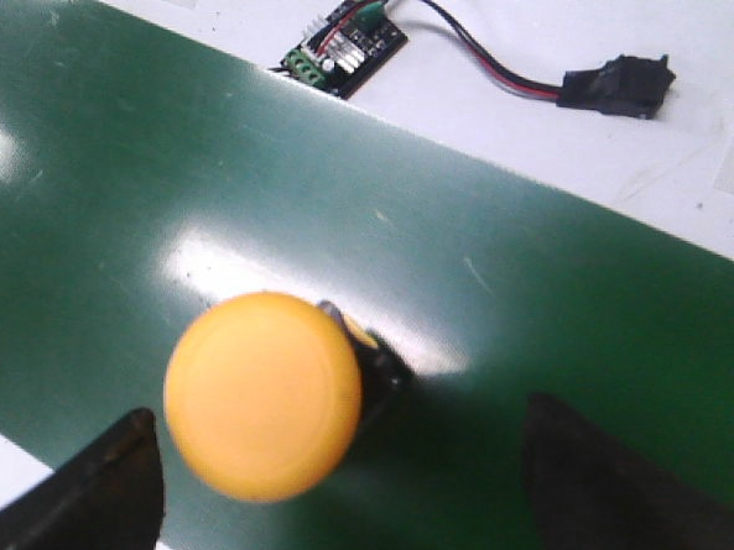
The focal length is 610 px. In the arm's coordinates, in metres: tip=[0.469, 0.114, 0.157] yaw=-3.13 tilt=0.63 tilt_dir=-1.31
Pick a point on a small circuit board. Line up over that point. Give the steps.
Small circuit board: pixel (347, 46)
Going straight down, the gripper lands at: (349, 449)
Offset right in the image ≈ -0.017 m
Offset up in the image ≈ 0.172 m
Image right, in the arm's axes = (cos(yaw), sin(yaw)) = (cos(-3.13), sin(-3.13)) = (-1.000, -0.012)
Image up, in the arm's axes = (-sin(yaw), cos(yaw)) = (0.012, -1.000)
Move = offset right * image right + offset up * image up = -0.017 * (-1.000, -0.012) + 0.172 * (0.012, -1.000) = (0.019, -0.172) m
Target = tip + move = (0.469, 0.114) + (0.019, -0.172) = (0.488, -0.058) m
Distance to move = sqrt(0.019^2 + (-0.172)^2) = 0.173 m
Lined up before the move (within 0.02 m)? 0.173 >= 0.02, so no
